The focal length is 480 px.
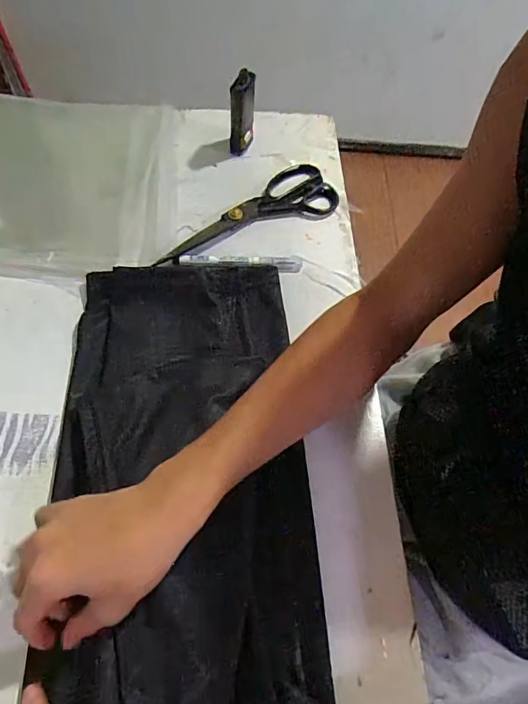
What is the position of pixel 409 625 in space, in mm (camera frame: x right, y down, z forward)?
(112, 210, 366)

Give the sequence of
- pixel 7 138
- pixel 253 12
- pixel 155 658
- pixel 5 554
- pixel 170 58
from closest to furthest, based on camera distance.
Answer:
pixel 155 658, pixel 5 554, pixel 253 12, pixel 170 58, pixel 7 138

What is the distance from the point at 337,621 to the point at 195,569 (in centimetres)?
11.9

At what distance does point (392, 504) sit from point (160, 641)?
0.708ft

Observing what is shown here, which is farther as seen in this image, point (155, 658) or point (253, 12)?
point (253, 12)

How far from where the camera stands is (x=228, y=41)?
0.463m

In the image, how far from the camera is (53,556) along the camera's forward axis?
0.299m

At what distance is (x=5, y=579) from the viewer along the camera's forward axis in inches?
14.40

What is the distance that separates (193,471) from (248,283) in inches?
9.10

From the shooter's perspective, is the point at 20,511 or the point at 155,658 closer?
the point at 155,658

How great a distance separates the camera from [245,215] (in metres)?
0.536

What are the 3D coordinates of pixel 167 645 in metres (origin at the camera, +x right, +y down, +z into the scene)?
(-0.068, 0.205, 0.332)

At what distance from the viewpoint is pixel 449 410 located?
427 mm

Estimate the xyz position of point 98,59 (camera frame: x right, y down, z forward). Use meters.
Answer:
(-0.186, -0.328, 0.533)

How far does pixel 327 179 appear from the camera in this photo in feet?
1.885

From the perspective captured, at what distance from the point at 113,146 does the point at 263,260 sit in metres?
0.353

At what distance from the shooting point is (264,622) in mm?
350

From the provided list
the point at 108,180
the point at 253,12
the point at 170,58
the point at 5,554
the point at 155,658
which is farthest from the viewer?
the point at 108,180

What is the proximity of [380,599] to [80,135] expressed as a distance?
68.4 centimetres

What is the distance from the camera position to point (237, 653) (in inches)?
13.36

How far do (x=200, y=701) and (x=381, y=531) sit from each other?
0.187 meters

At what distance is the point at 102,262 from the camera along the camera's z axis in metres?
0.497
